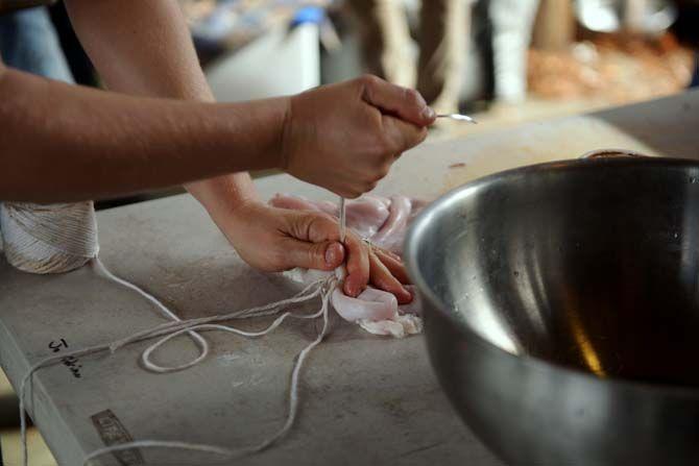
- depth of the pale pink meat at (381,234)
- The depth is 4.9 feet.
- In three-dimensional space, how far apart are pixel (213,241) and the pale pink meat at (381,234)?
- Roughly 0.6 feet in a straight line.
- What distance separates pixel (220,335) from pixel (136,277)?
- approx 0.5 feet
- What's the distance from my viewpoint to pixel (213,241)?
- Roughly 5.0 feet from the viewpoint.
- Depth reading at pixel (576,313)?
- 4.2 feet from the camera.
- At what distance from the camera does pixel (220,335) appear?
- Roughly 4.4 feet.
- Quick one: depth of pixel (136,277)?
- Maybe 4.8 feet.
